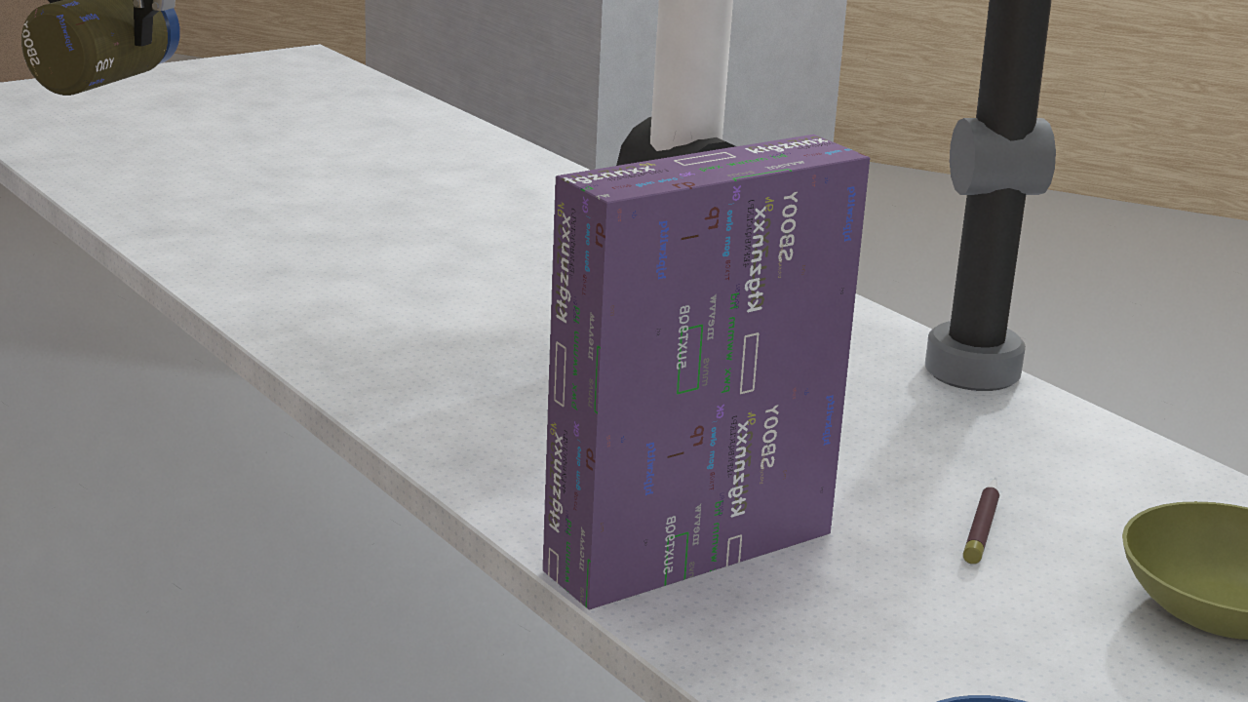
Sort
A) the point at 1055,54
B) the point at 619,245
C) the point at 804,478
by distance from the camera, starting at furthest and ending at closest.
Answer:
the point at 1055,54 → the point at 804,478 → the point at 619,245

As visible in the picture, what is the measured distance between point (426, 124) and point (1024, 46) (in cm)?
94.9

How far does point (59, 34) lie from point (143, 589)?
4.395 feet

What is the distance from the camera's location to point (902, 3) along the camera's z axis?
4133 millimetres

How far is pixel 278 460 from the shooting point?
8.968 ft

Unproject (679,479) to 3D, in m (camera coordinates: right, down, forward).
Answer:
(0.037, 0.085, 1.190)

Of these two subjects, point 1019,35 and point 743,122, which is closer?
point 1019,35

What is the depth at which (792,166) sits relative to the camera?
115.7 cm

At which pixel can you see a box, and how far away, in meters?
(697, 361), 1.161 meters

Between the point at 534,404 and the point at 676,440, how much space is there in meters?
0.320

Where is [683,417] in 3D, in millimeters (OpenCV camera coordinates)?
(39, 44, 1173)

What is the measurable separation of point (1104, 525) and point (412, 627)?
3.931 feet

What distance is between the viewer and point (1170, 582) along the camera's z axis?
1.246 meters

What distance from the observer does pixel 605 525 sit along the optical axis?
1167mm

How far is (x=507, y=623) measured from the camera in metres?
2.341

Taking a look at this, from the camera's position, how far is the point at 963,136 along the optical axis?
1.488 metres

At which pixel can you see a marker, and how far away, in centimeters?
(982, 524), 129.4 centimeters

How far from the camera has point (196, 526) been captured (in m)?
2.536

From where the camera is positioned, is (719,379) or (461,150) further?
(461,150)
